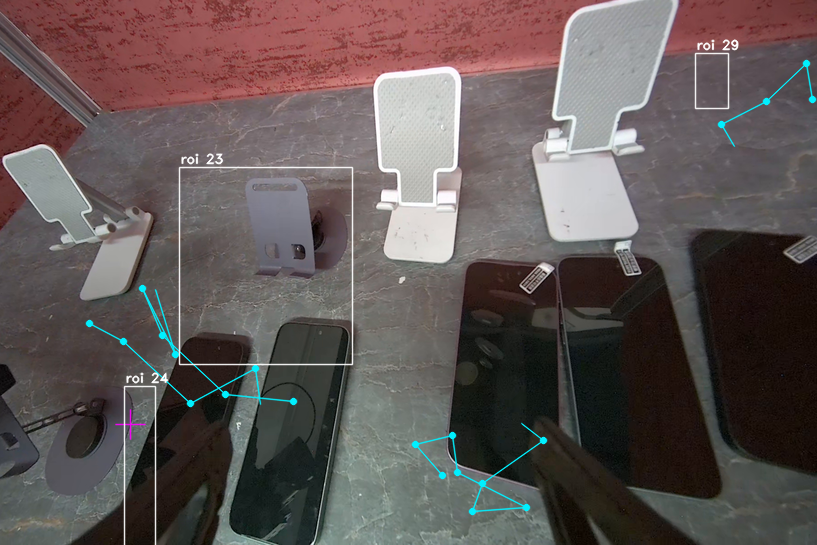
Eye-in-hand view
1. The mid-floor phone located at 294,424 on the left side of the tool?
Yes.
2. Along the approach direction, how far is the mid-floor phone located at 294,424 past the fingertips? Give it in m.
Approximately 0.101m.
